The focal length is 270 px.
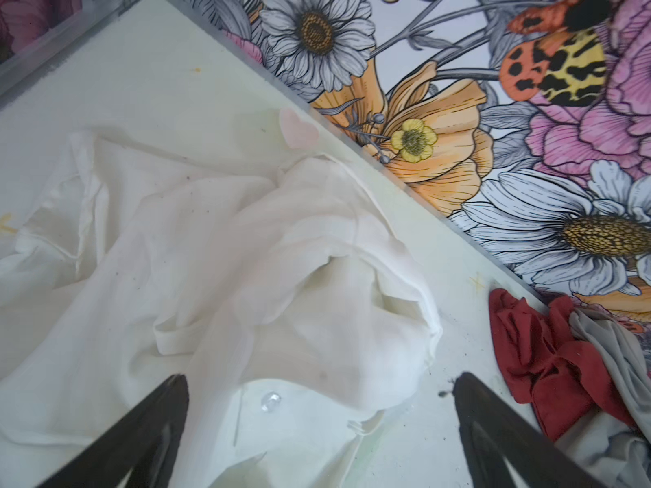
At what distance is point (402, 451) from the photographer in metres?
0.292

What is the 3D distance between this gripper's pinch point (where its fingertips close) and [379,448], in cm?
23.9

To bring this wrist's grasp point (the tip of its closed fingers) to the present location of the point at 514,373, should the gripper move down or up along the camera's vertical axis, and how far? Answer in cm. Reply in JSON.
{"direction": "down", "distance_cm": 12.1}

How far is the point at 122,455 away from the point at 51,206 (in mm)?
203

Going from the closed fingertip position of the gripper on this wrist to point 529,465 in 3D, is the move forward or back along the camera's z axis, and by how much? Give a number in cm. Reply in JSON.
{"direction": "back", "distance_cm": 2.9}

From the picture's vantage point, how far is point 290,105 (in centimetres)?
32.2

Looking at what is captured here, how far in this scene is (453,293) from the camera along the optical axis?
38.7 centimetres

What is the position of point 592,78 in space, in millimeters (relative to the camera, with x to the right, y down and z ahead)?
(239, -139, 243)

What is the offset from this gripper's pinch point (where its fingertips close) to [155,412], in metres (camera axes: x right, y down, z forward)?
(-0.045, -0.004, -0.020)

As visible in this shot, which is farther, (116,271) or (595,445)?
(595,445)

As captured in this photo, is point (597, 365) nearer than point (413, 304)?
No

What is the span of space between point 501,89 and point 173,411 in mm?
353

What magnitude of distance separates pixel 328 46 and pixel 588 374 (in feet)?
1.723

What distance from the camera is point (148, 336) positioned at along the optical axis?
16.5 cm

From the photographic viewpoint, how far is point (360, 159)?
357 mm

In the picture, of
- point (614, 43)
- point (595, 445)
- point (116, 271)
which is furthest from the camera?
point (595, 445)

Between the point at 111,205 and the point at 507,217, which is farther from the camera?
the point at 507,217

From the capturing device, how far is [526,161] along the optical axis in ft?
1.074

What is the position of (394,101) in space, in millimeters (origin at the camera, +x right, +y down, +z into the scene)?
(82, -159, 322)

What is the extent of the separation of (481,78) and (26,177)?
0.397 m

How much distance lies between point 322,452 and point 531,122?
358mm

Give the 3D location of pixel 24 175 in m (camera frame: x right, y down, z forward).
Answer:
(-0.217, -0.046, 0.193)

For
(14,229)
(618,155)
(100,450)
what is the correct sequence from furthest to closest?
(618,155) > (14,229) > (100,450)

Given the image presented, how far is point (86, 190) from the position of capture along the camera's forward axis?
182 millimetres

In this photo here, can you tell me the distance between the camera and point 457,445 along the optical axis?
1.077 feet

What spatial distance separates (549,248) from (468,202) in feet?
0.491

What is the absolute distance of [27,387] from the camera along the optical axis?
4.88 inches
